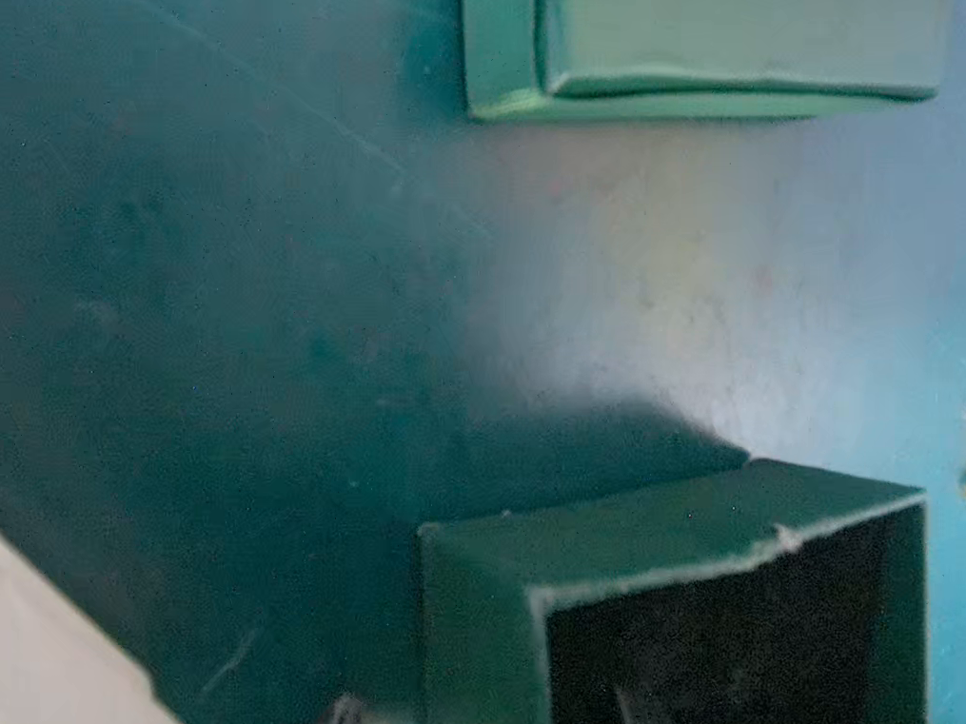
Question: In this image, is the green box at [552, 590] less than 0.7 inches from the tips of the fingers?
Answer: no

